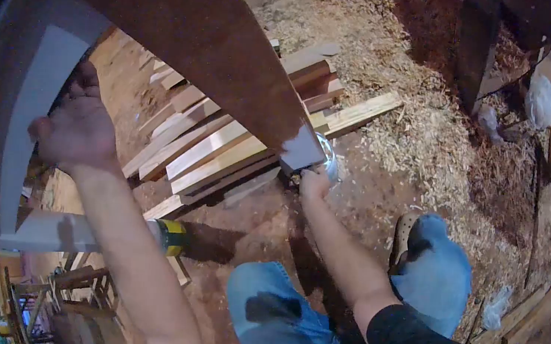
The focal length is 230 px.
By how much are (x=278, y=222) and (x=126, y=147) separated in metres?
1.174

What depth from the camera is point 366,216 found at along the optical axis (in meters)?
0.769

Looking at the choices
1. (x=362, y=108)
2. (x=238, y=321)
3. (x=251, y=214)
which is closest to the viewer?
(x=238, y=321)

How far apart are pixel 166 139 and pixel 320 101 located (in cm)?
64.0

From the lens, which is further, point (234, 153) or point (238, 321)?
point (234, 153)

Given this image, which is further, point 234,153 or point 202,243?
point 202,243

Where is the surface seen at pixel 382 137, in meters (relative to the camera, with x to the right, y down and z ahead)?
(0.410, -0.141, 0.811)

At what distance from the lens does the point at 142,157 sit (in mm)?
958

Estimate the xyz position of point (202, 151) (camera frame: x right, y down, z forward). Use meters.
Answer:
(-0.286, -0.082, 0.869)

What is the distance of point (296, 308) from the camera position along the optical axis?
0.446 m

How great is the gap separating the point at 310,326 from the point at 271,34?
1.339 meters

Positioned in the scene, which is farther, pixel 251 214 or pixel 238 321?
pixel 251 214

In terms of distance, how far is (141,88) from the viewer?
1440 millimetres

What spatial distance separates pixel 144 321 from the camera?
0.208 metres

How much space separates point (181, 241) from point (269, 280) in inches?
27.63

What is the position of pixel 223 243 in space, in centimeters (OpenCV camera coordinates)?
(-22.6, 29.7, 92.1)

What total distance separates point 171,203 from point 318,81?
0.795m

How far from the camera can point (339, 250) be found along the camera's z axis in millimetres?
405

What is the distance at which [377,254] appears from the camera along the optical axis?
70.3 cm

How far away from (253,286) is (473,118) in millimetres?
1022

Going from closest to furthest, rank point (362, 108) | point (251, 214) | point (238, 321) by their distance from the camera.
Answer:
point (238, 321) < point (362, 108) < point (251, 214)

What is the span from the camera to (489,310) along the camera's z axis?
1.525ft

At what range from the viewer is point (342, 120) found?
80.5cm
